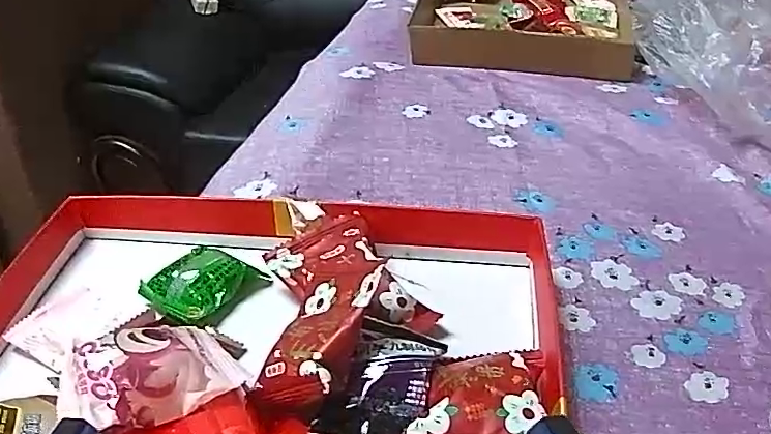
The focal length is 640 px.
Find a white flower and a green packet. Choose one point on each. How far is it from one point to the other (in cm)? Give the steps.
White flower: pixel (708, 388), depth ≈ 24.0 cm
Green packet: pixel (197, 286), depth ≈ 29.5 cm
Gap across the image ≈ 23.4 cm
Depth gap = 29.5 - 24.0 = 5.5 cm
Straight-line distance = √(gap across the image² + depth gap²) = √(23.4² + 5.5²) = 24.0 cm
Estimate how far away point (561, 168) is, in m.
0.390
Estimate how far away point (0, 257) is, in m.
1.468
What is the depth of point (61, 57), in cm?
131.1
